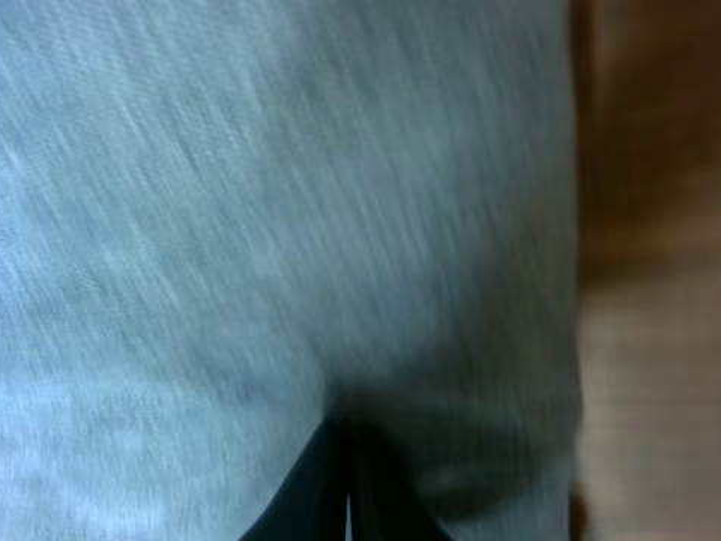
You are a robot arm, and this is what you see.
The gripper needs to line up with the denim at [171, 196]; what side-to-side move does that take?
1.2in left
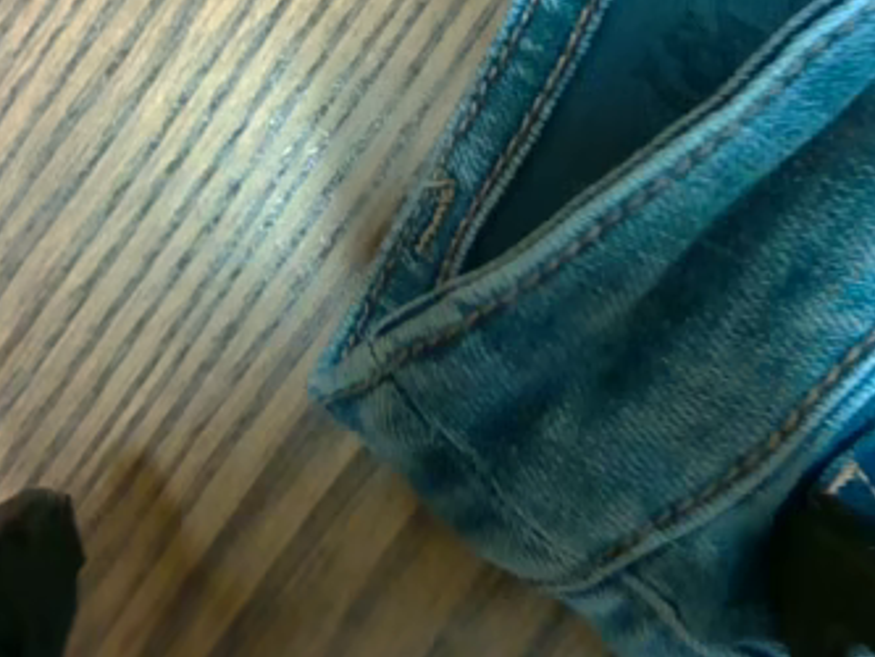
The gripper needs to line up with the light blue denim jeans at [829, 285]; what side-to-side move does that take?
1.4in right
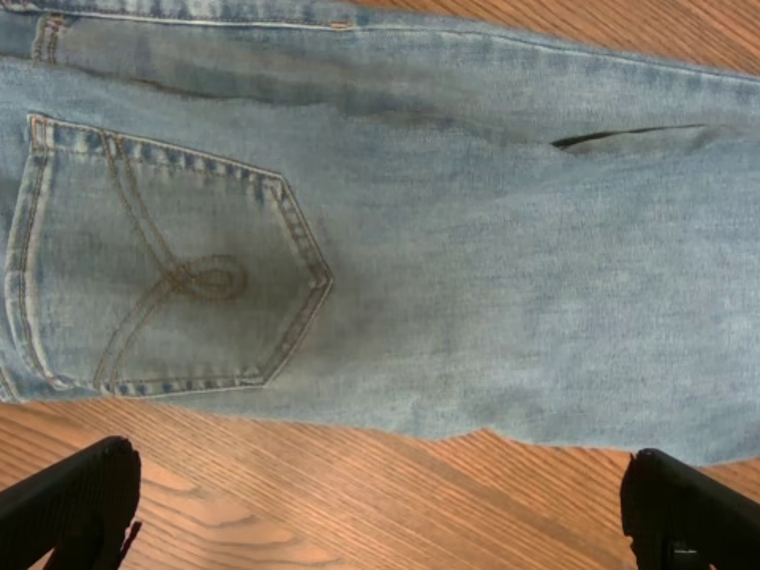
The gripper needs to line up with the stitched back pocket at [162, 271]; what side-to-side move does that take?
4.2in left
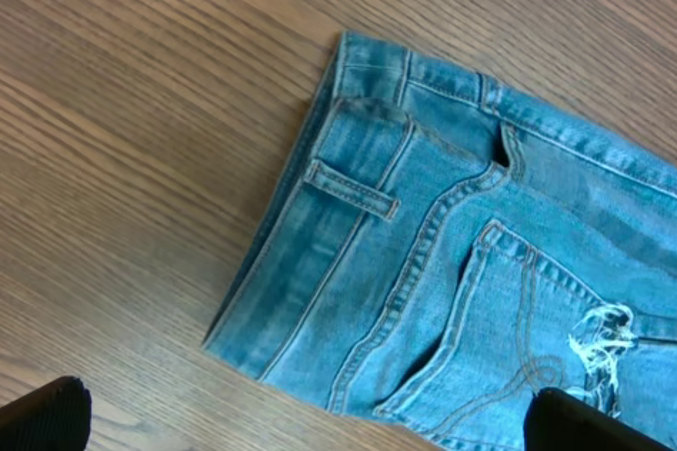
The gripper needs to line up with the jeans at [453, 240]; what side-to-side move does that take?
3.5in right
